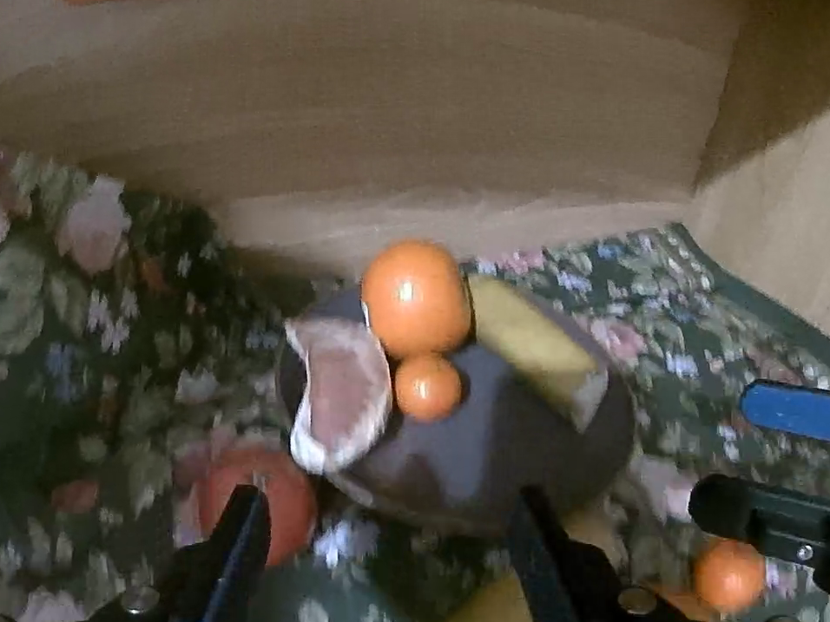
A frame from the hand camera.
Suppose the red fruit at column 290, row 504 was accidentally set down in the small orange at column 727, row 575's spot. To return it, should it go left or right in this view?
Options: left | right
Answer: left
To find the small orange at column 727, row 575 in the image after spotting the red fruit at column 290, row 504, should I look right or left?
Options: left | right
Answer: right
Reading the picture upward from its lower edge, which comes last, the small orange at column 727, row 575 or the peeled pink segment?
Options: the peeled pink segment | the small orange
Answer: the peeled pink segment
